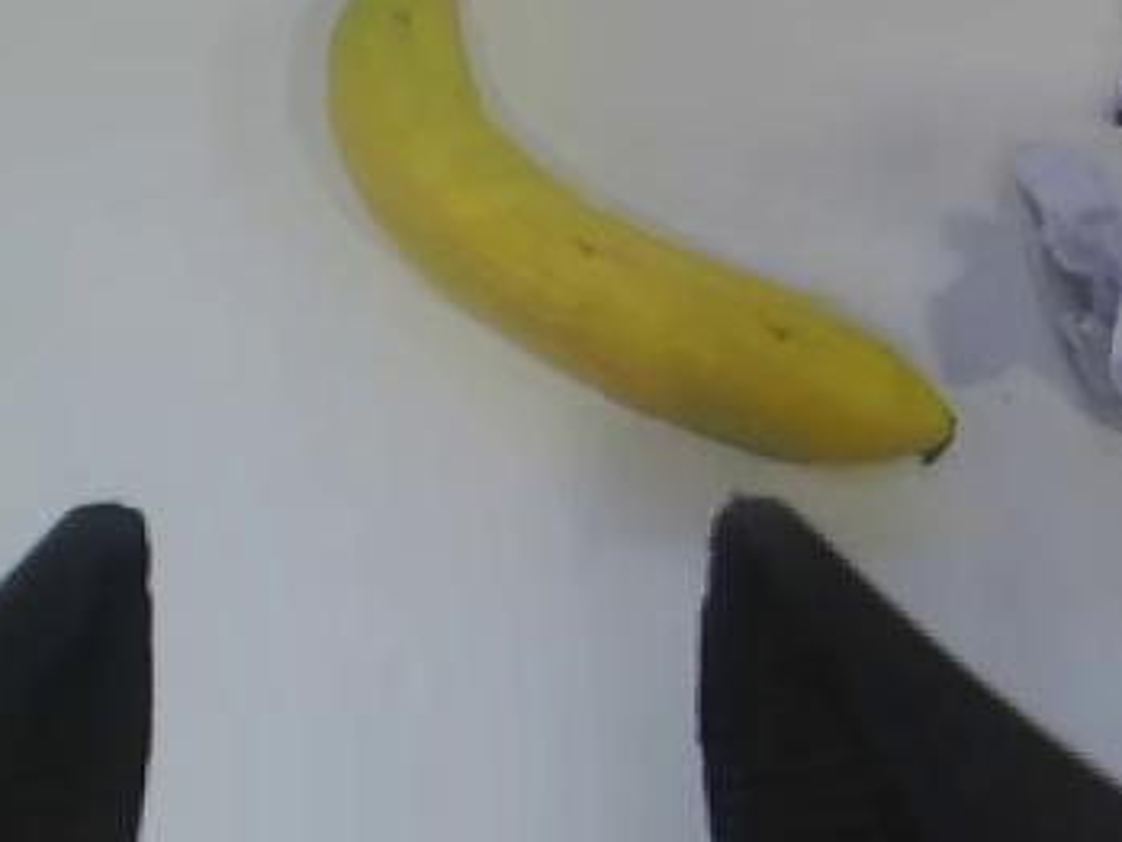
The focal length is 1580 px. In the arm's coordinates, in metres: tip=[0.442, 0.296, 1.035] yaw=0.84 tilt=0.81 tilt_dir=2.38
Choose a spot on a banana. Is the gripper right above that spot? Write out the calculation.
Banana: pixel (609, 255)
Where the gripper would land: (379, 838)
Error right in the image: about 0.052 m
Error up in the image: about 0.126 m
Image right, in the arm's axes = (cos(yaw), sin(yaw)) = (cos(0.84), sin(0.84)) = (0.667, 0.745)
Image up, in the arm's axes = (-sin(yaw), cos(yaw)) = (-0.745, 0.667)
Move = error right * image right + error up * image up = 0.052 * (0.667, 0.745) + 0.126 * (-0.745, 0.667) = (-0.059, 0.123) m
New position = tip + move = (0.442, 0.296) + (-0.059, 0.123) = (0.383, 0.419) m
Length of the move = sqrt((-0.059)^2 + 0.123^2) = 0.136 m
Lined up (within 0.02 m)? 0.136 >= 0.02, so no
